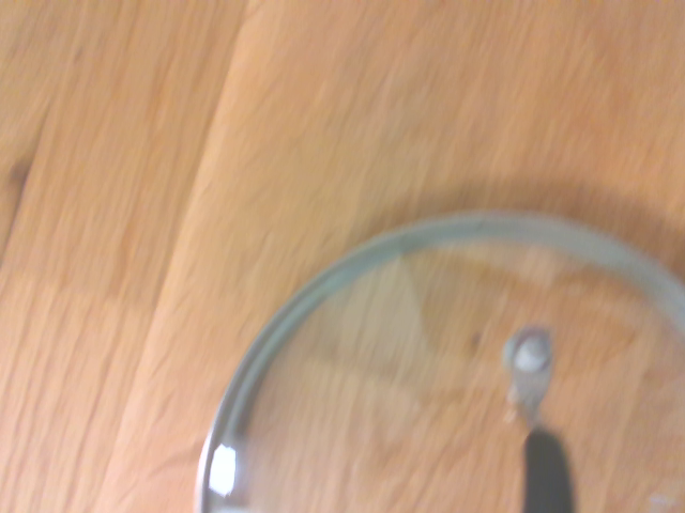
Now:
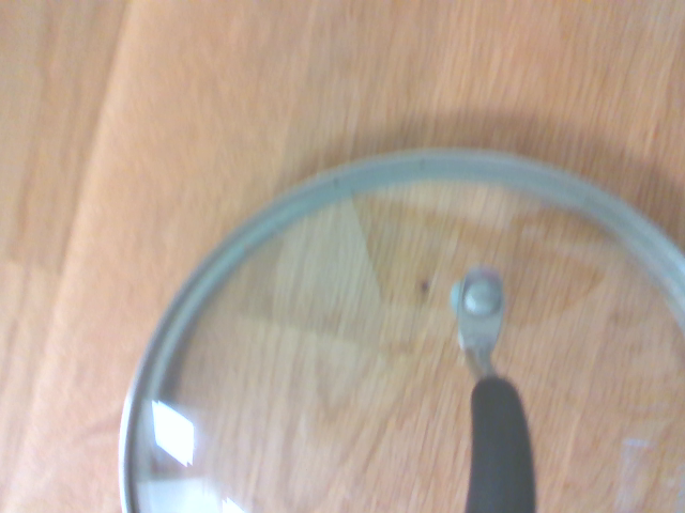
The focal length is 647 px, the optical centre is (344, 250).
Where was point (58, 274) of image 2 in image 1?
[151, 311]
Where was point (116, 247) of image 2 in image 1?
[203, 289]
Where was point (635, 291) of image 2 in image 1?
[670, 349]
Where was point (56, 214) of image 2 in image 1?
[153, 258]
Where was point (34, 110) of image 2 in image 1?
[140, 168]
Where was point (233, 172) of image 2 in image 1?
[309, 227]
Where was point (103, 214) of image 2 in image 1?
[194, 260]
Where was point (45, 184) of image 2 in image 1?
[145, 232]
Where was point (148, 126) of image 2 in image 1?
[237, 185]
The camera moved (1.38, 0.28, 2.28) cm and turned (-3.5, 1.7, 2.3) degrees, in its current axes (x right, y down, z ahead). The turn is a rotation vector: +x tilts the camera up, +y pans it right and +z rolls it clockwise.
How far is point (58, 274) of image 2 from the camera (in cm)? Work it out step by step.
Match in image 1: (151, 311)
Lens distortion: small
With the camera's turn undone = (151, 311) rotated by (3.5, -1.7, -2.3) degrees = (133, 280)
Disparity in x = 133 - 58 = 75 px
Pixels from centre = 133 - 344 = -211 px
Depth = (focal length * move right - pixels from centre * move ahead) / disparity = (647 * 1.38 - (-211) * 2.28) / 75 = (892.86 - (-481.08)) / 75 = 1373.94 / 75 = 18.3 cm
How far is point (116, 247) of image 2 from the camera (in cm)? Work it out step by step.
Match in image 1: (203, 289)
Lens distortion: small
With the camera's turn undone = (203, 289) rotated by (3.5, -1.7, -2.3) degrees = (184, 256)
Disparity in x = 184 - 116 = 68 px
Pixels from centre = 184 - 344 = -160 px
Depth = (focal length * move right - pixels from centre * move ahead) / disparity = (647 * 1.38 - (-160) * 2.28) / 68 = (892.86 - (-364.8)) / 68 = 1257.66 / 68 = 18.5 cm
